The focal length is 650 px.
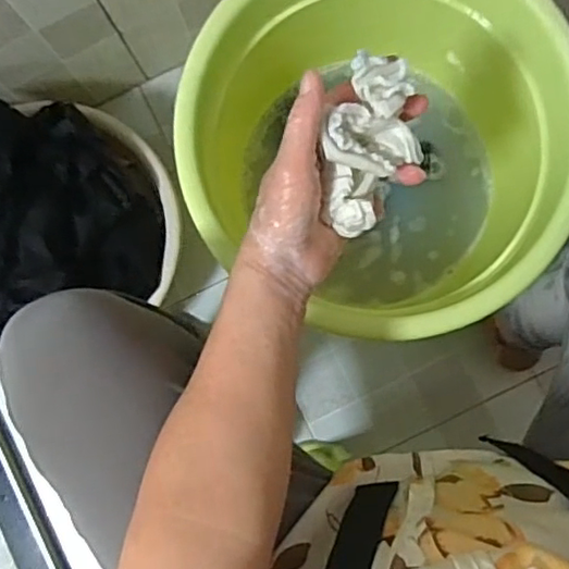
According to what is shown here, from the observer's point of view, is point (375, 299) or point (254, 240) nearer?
point (254, 240)

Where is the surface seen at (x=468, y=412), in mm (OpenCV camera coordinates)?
(230, 162, 808)

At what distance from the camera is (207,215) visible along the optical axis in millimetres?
575

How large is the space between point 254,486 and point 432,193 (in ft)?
1.57

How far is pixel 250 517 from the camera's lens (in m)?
0.37

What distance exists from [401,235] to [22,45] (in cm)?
46.2

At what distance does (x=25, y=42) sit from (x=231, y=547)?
23.38 inches

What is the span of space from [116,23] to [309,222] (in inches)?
19.12

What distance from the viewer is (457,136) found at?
755mm

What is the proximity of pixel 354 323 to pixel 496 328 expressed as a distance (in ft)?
1.07

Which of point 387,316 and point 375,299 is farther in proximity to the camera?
point 375,299

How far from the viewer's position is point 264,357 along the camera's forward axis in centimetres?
39.7

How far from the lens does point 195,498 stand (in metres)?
0.35

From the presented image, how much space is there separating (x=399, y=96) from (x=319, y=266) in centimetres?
11.8

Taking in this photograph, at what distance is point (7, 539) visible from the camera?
2.751 ft

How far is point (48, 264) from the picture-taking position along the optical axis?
26.82 inches

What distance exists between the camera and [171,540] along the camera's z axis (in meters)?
0.34

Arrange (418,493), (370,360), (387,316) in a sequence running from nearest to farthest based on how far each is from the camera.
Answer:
(418,493) → (387,316) → (370,360)

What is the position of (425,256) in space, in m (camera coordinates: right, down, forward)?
(0.163, -0.031, 0.747)

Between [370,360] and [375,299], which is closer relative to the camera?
[375,299]

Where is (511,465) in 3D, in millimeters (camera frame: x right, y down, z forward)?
(157, 125, 445)

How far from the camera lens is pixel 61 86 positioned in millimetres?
825

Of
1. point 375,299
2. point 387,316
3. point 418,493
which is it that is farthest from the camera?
point 375,299
